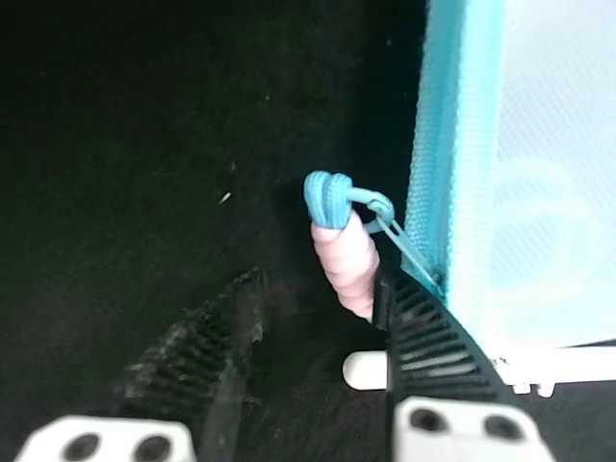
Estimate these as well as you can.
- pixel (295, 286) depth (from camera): 13.5 cm
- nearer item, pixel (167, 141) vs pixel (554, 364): Pixel (167, 141)
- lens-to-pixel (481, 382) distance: 8.5 cm
